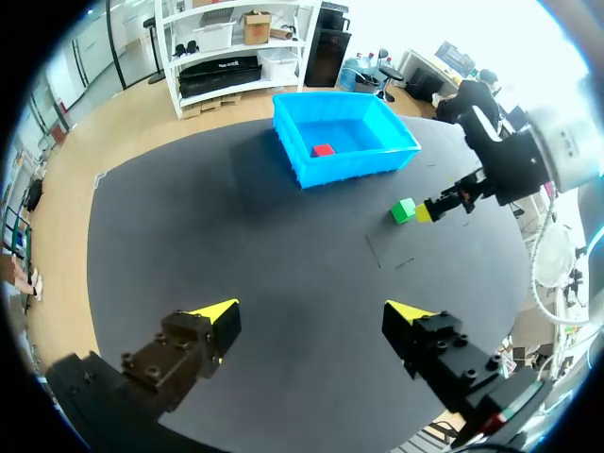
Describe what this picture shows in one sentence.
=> A wide-angle view from a gripper shows a dark table with a blue bin holding a red block, and a green cube next to another robot gripper on the right.
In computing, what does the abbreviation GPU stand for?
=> Graphics processing unit
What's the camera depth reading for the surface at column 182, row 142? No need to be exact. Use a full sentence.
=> Relative to the camera, the surface at column 182, row 142 sits at a depth of 12 inches.
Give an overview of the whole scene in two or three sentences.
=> A dark grey table with a rounded edge stands on a light wood-coloured floor, with a blue bin containing a red block and a green cube on top of it. The camera's own black gripper fingers with yellow tips are at the bottom, and another robot gripper reaches in from the right. White shelves with boxes and other items are in the background.
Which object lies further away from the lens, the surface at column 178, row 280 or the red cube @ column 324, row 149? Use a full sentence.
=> Out of the surface at column 178, row 280 and the red cube @ column 324, row 149, the one further from the camera is the red cube @ column 324, row 149.
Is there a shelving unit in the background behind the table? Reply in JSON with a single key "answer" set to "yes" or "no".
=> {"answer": "yes"}
